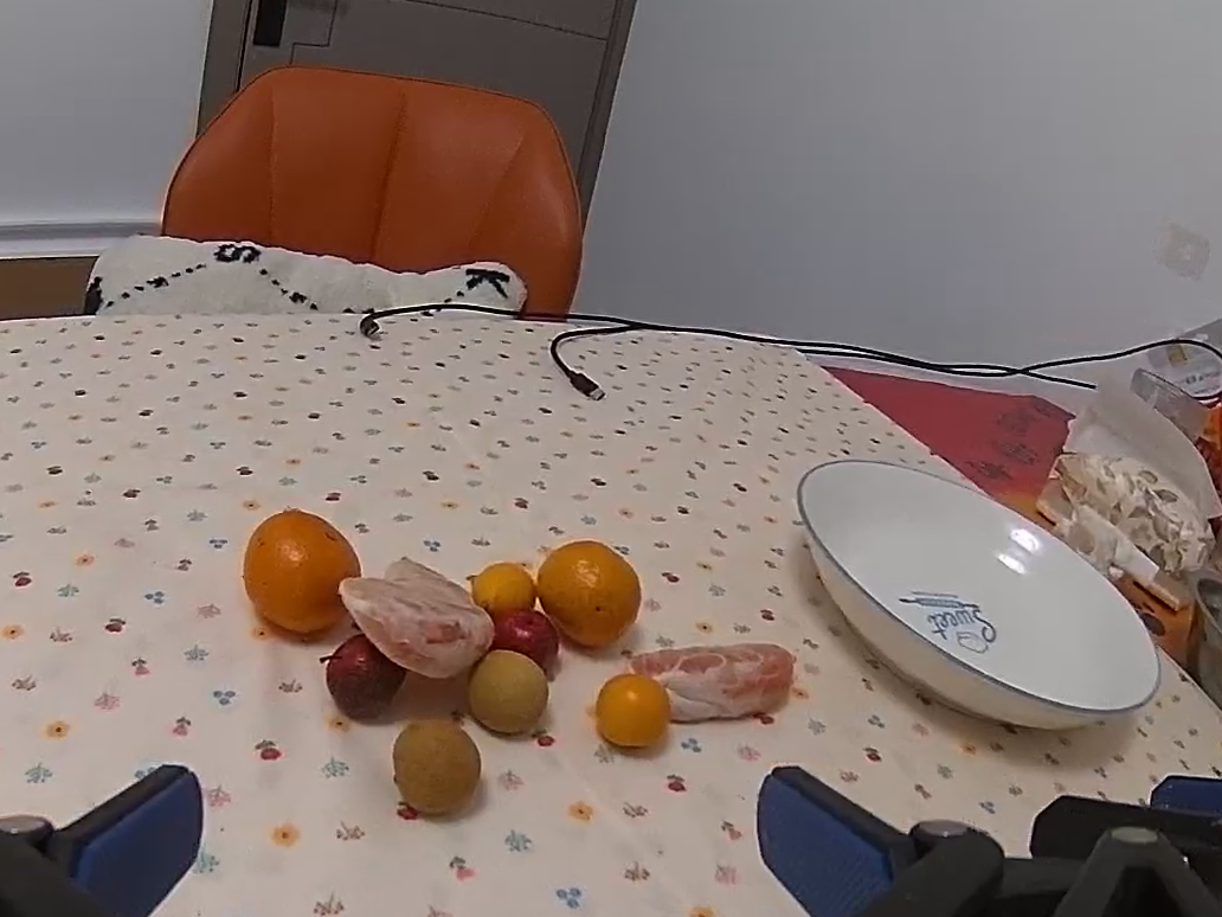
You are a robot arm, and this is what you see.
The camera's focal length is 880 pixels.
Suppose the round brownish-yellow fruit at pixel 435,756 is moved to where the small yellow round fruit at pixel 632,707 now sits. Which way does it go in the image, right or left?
Right
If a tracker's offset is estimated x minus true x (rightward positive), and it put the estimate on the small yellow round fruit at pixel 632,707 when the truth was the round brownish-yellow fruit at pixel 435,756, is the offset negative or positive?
Positive
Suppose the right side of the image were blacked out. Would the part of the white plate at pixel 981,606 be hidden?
Yes
